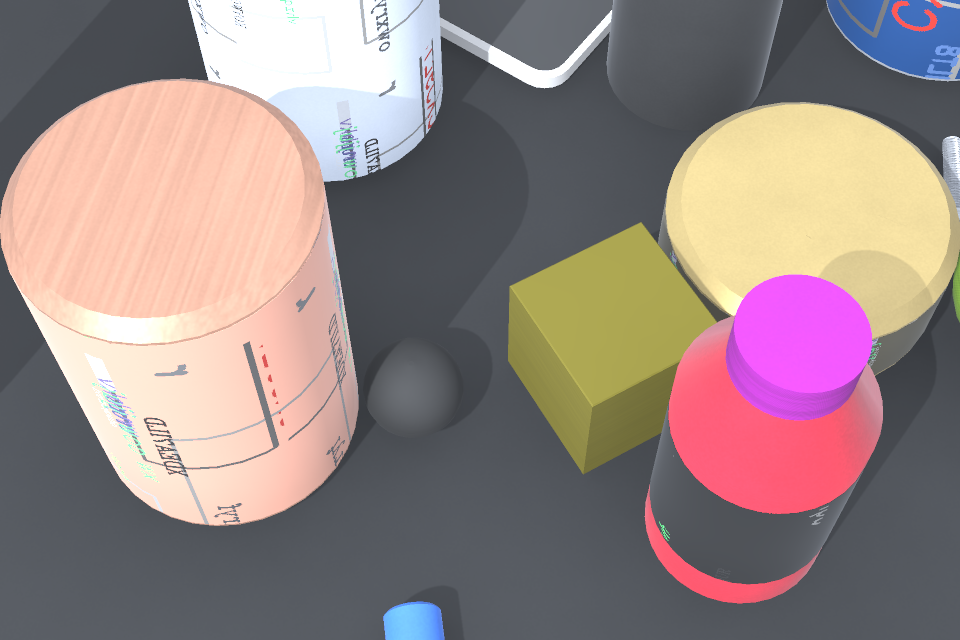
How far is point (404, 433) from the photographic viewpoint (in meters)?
0.403

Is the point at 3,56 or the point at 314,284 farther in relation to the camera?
the point at 3,56

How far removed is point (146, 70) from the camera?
488 mm

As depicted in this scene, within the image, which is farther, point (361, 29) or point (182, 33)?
point (182, 33)

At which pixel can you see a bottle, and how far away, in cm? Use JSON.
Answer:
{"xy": [764, 440], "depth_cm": 32.3}

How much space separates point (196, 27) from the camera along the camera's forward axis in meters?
0.428

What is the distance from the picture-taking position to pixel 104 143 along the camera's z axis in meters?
0.334

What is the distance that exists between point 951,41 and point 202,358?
10.79 inches

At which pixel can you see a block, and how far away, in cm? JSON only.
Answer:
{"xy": [604, 342], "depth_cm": 38.4}

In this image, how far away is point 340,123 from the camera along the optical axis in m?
0.433

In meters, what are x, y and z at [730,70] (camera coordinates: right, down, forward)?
(0.078, -0.078, 0.449)

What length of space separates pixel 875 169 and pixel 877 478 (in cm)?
9.0

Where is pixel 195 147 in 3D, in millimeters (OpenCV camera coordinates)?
(-66, -40, 334)

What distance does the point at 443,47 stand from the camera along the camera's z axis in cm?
49.3

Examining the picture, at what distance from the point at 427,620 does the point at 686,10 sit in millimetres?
192

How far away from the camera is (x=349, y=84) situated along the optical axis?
419 millimetres

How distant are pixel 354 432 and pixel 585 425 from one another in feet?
0.236

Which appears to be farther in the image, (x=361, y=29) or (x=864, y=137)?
(x=864, y=137)

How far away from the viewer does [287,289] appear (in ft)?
1.054
